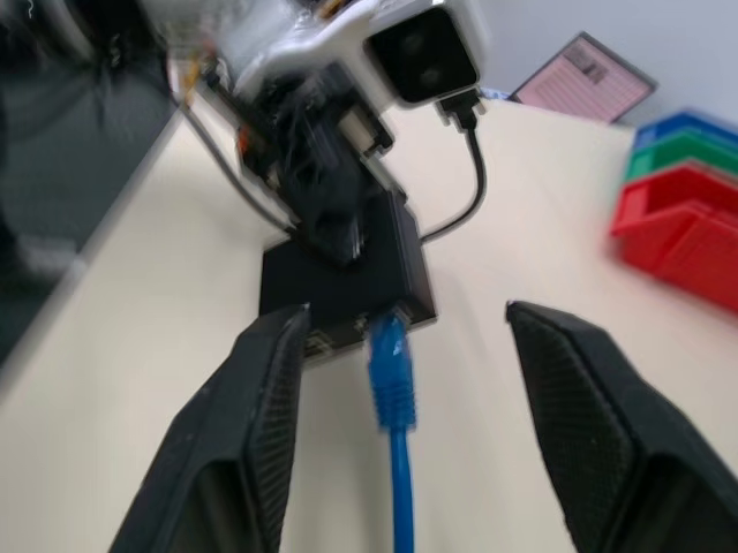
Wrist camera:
Straight-line distance, pixel [571, 401] to pixel [292, 346]? (in millimeters) Digits only.
Answer:
47
Straight-line distance, pixel [691, 224] to pixel [352, 316]? (in millimeters) Digits only.
Answer:
337
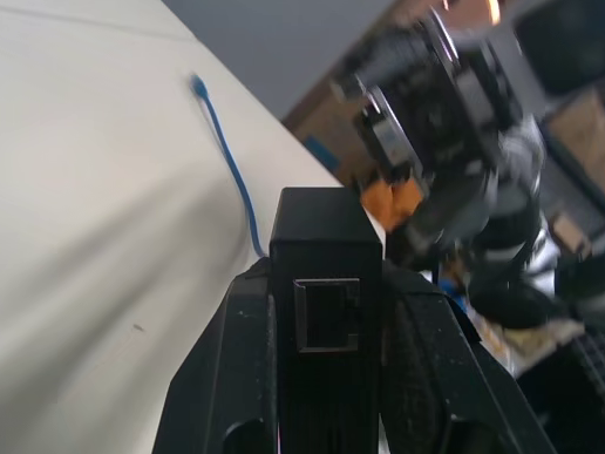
Straight-line distance, pixel [83, 212] to pixel [553, 275]? (in millimeters) Digits only.
Answer:
318
Straight-line distance, pixel [493, 66] to pixel [521, 219]? (in millimeters) Digits only.
Answer:
147
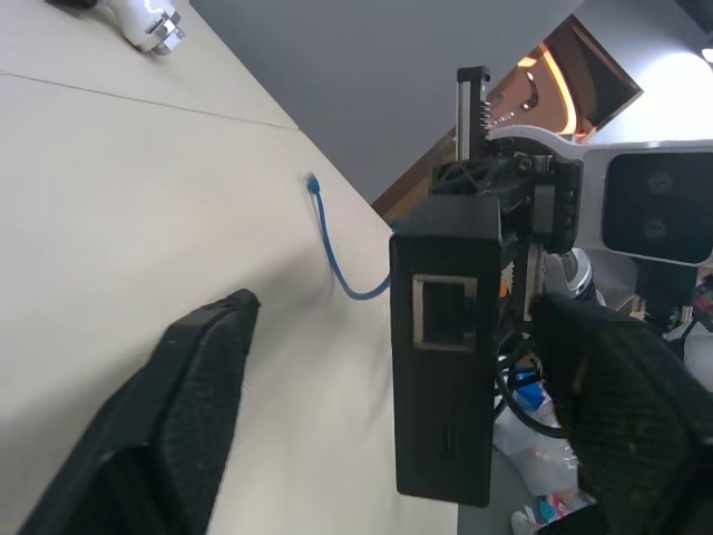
Straight-line distance, pixel [286, 233] to pixel [575, 146]? (in millimeters) Digits only.
Answer:
255
Straight-line distance, pixel [409, 259] to pixel [369, 488]? (in millimeters) Digits only.
Answer:
206
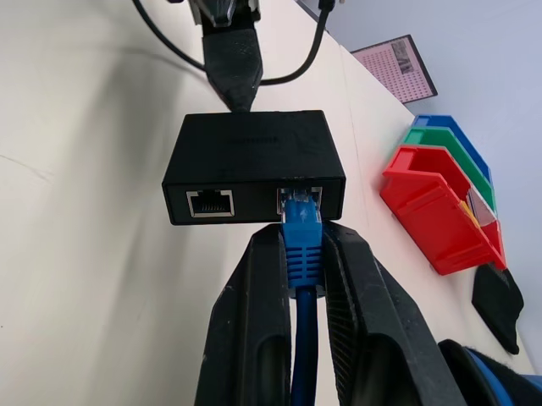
Straight-line distance, pixel [191, 123] to pixel [340, 293]? (in millimeters) Digits only.
Answer:
100
Straight-line distance, pixel [355, 289] to pixel [302, 316]? (in millimeters) Digits only.
Answer:
25
